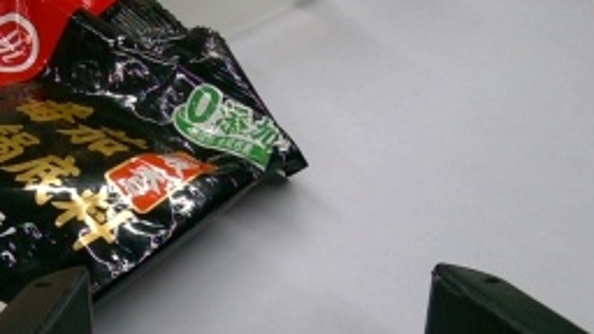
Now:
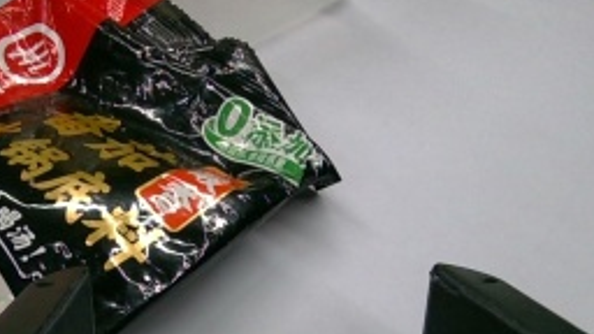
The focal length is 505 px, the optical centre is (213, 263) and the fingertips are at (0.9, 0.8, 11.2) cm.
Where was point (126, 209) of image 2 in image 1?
[95, 192]
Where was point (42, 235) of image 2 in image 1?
[13, 216]
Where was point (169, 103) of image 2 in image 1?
[141, 91]
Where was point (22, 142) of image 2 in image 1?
out of view
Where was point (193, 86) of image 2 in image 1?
[164, 75]
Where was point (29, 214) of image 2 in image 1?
out of view
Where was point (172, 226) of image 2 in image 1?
[141, 207]
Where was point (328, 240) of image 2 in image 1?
[295, 223]
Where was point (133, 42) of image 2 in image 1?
[105, 31]
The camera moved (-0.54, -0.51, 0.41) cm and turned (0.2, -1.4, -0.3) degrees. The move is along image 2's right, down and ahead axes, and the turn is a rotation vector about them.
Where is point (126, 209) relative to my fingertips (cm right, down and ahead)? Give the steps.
Same point in image 1: (95, 192)
Lens distortion: small
Corrected for the turn = (95, 192) rotated by (-0.2, 1.4, 0.3) degrees = (108, 194)
Disparity in x = 108 - 126 = -18 px
Pixels from centre = 108 - 213 = -105 px
Depth = (focal length · move right - pixels from centre · move ahead) / disparity = (505 · (-0.54) - (-105) · 0.41) / (-18) = (-272.7 - (-43.05)) / (-18) = -229.65 / (-18) = 12.8 cm
Right of the camera = (x - centre x) · depth / focal length = (126 - 213) · 12.8 / 505 = -2.2 cm
Down from the camera = (y - centre y) · depth / focal length = (209 - 263) · 12.8 / 505 = -1.4 cm
Offset = (right, down, depth) - fingertips = (-2.2, -1.4, 12.8) - (0.9, 0.8, 11.2) = (-3.1, -2.2, 1.6) cm
Would closing now pinch that exact spot? no
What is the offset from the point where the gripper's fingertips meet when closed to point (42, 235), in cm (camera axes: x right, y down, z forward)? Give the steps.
Same point in image 1: (13, 216)
Lens distortion: small
Corrected for the turn = (13, 216) rotated by (-0.2, 1.4, 0.3) degrees = (27, 217)
Disparity in y = 217 - 235 = -18 px
Pixels from centre = 217 - 263 = -46 px
Depth = (focal length · move down - pixels from centre · move ahead) / disparity = (505 · (-0.51) - (-46) · 0.41) / (-18) = (-257.55 - (-18.86)) / (-18) = -238.69 / (-18) = 13.3 cm
Right of the camera = (x - centre x) · depth / focal length = (42 - 213) · 13.3 / 505 = -4.5 cm
Down from the camera = (y - centre y) · depth / focal length = (235 - 263) · 13.3 / 505 = -0.7 cm
Offset = (right, down, depth) - fingertips = (-4.5, -0.7, 13.3) - (0.9, 0.8, 11.2) = (-5.4, -1.5, 2.1) cm
Would closing now pinch that exact spot? no
